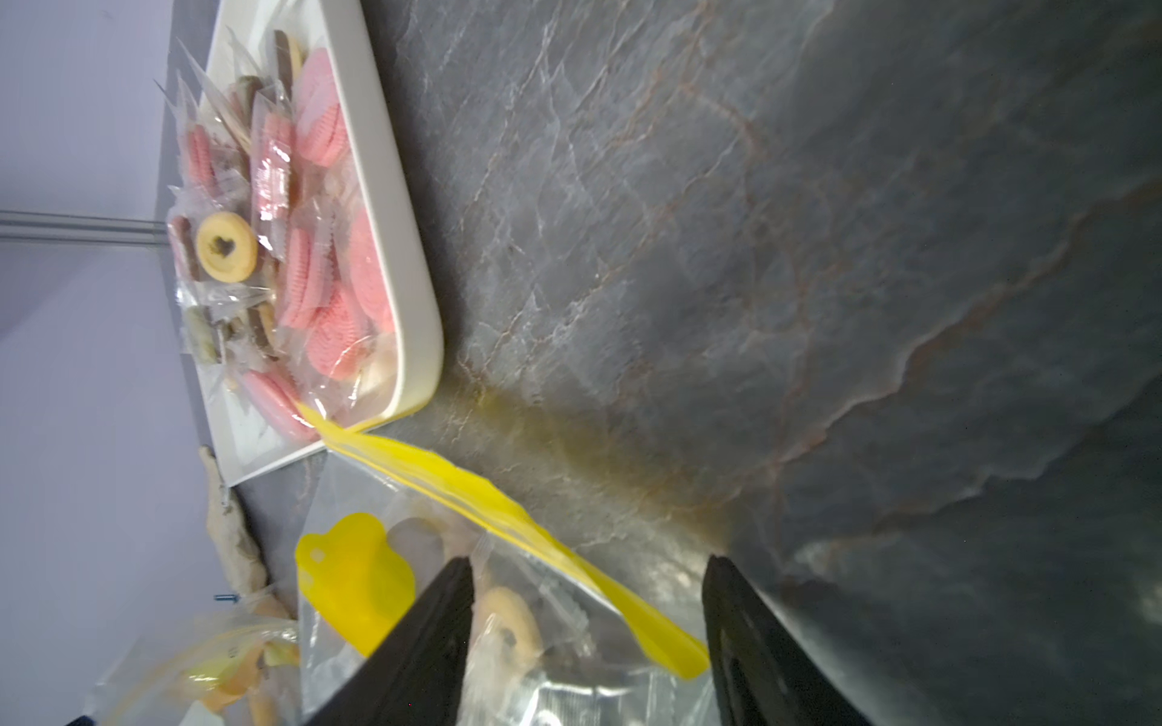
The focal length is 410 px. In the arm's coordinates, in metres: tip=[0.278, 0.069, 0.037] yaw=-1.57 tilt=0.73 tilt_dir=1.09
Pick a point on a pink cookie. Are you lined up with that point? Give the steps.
Pink cookie: at (369, 288)
Where the gripper would land if it went straight down: (647, 529)
Error right in the picture ≈ -0.119 m
Error up in the picture ≈ 0.063 m
Picture right, in the arm's axes = (cos(yaw), sin(yaw)) = (cos(-1.57), sin(-1.57)) = (0.001, -1.000)
Picture up, in the arm's axes = (-sin(yaw), cos(yaw)) = (1.000, 0.001)
Move = error right × picture right + error up × picture up = -0.119 × (0.001, -1.000) + 0.063 × (1.000, 0.001) = (0.063, 0.119) m
Target = tip + move = (0.278, 0.069) + (0.063, 0.119) = (0.341, 0.188) m
Length of the move = √(0.063² + 0.119²) = 0.135 m
Lined up (within 0.02 m)? 0.135 ≥ 0.02, so no
